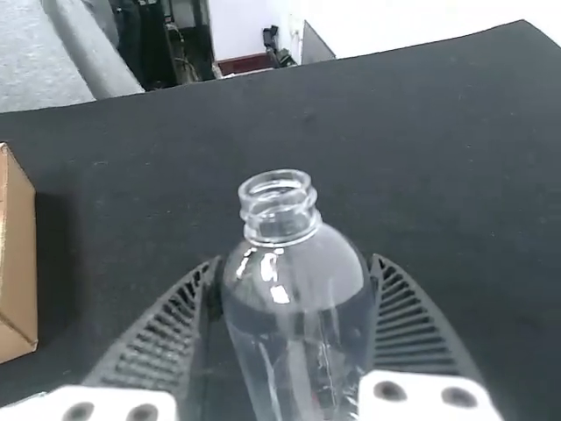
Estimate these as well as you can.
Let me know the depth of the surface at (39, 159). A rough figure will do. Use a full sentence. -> Relative to the camera, the surface at (39, 159) sits at a depth of 36 cm.
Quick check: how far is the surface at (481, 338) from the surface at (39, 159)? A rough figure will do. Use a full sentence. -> As the crow flies, the surface at (481, 338) to the surface at (39, 159) is 37 cm.
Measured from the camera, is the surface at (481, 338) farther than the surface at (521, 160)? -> no
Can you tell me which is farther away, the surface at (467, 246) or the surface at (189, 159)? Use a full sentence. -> Out of the surface at (467, 246) and the surface at (189, 159), the one further from the camera is the surface at (189, 159).
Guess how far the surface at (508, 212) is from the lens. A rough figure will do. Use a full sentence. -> The surface at (508, 212) lies at roughly 29 cm from the camera.
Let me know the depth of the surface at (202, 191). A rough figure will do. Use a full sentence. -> Judging by eye, the surface at (202, 191) is 32 cm from the camera.
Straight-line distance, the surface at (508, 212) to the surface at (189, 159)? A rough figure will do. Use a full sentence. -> The distance of the surface at (508, 212) from the surface at (189, 159) is about 25 cm.
